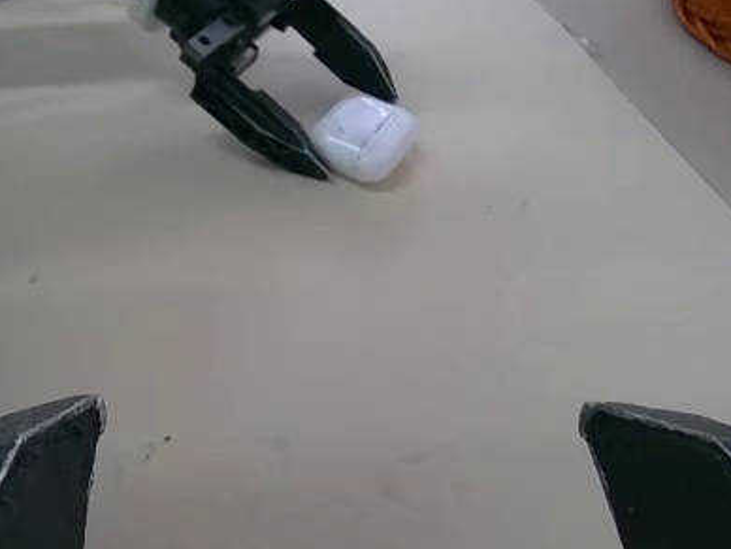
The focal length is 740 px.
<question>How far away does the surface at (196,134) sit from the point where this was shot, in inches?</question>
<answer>13.8 inches.</answer>
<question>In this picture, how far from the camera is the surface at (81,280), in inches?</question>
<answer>11.0 inches.</answer>
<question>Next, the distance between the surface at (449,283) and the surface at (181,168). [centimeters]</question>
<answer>13.0 centimeters.</answer>
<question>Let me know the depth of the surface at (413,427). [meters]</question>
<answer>0.256 meters.</answer>
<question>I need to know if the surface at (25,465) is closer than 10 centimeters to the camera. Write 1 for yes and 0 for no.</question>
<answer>1</answer>
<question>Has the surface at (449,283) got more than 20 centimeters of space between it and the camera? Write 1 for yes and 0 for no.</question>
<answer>1</answer>
